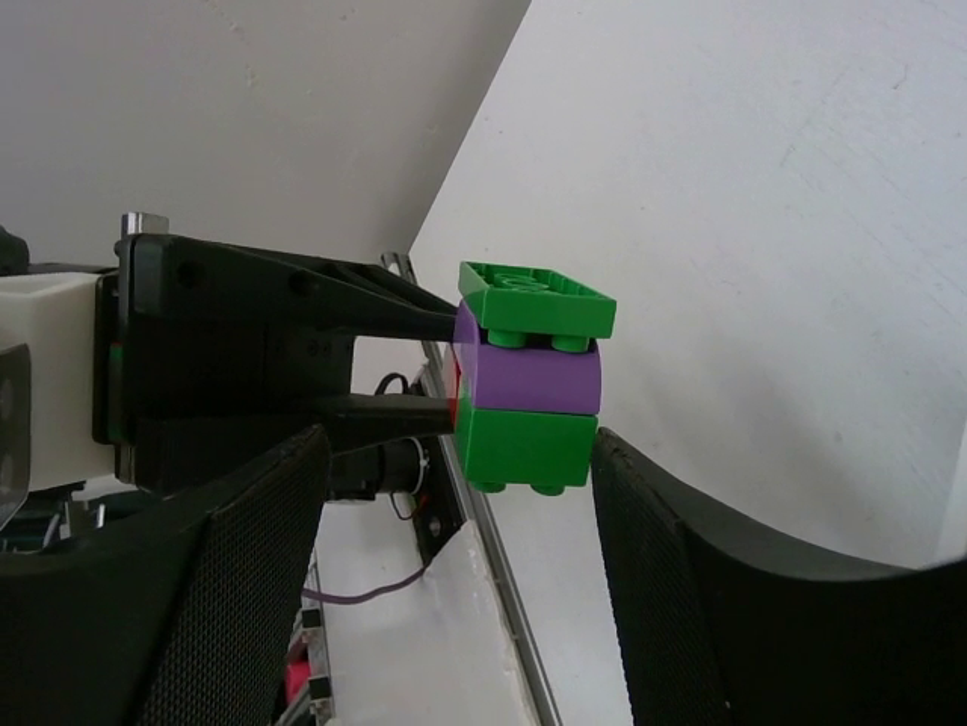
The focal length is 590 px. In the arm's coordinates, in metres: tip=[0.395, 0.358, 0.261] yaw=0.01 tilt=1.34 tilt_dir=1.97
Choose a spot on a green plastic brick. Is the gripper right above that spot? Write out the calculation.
Green plastic brick: at (515, 301)
Where the gripper would land: (471, 438)
Error right in the picture: about 0.024 m
Error up in the picture: about 0.029 m
Picture right, in the arm's axes = (cos(yaw), sin(yaw)) = (cos(0.01), sin(0.01)) = (1.000, 0.010)
Picture up, in the arm's axes = (-sin(yaw), cos(yaw)) = (-0.010, 1.000)
Move = error right * picture right + error up * picture up = 0.024 * (1.000, 0.010) + 0.029 * (-0.010, 1.000) = (0.024, 0.029) m
Target = tip + move = (0.395, 0.358) + (0.024, 0.029) = (0.419, 0.387) m
Length of the move = sqrt(0.024^2 + 0.029^2) = 0.038 m
Lined up (within 0.02 m)? 0.038 >= 0.02, so no
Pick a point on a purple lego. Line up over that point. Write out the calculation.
Purple lego: at (511, 378)
Where the gripper would land: (471, 438)
Error right in the picture: about 0.016 m
Error up in the picture: about 0.013 m
Picture right, in the arm's axes = (cos(yaw), sin(yaw)) = (cos(0.01), sin(0.01)) = (1.000, 0.010)
Picture up, in the arm's axes = (-sin(yaw), cos(yaw)) = (-0.010, 1.000)
Move = error right * picture right + error up * picture up = 0.016 * (1.000, 0.010) + 0.013 * (-0.010, 1.000) = (0.016, 0.013) m
Target = tip + move = (0.395, 0.358) + (0.016, 0.013) = (0.411, 0.371) m
Length of the move = sqrt(0.016^2 + 0.013^2) = 0.021 m
Lined up before the move (within 0.02 m)? 0.021 >= 0.02, so no
